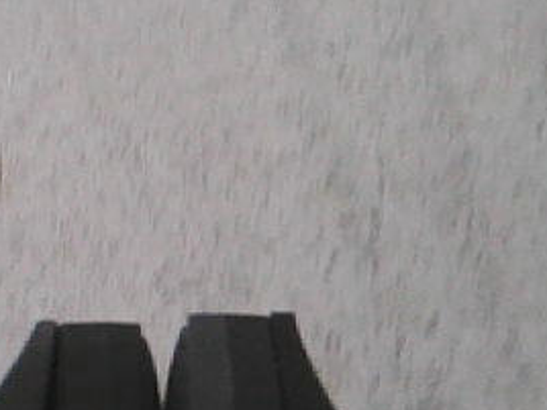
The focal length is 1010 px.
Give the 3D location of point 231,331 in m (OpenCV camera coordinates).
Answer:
(-0.004, 0.013, 0.105)

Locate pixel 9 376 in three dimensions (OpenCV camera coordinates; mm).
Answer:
(-26, 17, 98)

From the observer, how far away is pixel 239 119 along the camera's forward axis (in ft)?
1.029

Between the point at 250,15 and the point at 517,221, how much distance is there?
0.512 ft

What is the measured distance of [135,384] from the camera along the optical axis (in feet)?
0.324

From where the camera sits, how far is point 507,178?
0.254 metres

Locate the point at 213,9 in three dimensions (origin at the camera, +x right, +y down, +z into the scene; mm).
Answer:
(-22, -75, 381)

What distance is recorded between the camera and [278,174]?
0.936 feet

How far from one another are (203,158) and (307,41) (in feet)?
0.199

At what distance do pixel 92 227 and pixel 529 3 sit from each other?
146 mm

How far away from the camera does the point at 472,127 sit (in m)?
0.273

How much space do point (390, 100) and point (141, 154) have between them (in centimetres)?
7.9

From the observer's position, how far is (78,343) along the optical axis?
10.4cm

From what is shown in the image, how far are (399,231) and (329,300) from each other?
0.026 meters

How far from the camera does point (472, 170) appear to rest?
26.0 centimetres

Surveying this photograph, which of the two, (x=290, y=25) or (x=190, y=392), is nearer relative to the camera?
(x=190, y=392)

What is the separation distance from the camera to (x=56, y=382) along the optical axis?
9.8cm

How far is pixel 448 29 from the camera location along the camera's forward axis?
312mm

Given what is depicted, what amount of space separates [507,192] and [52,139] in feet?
0.534
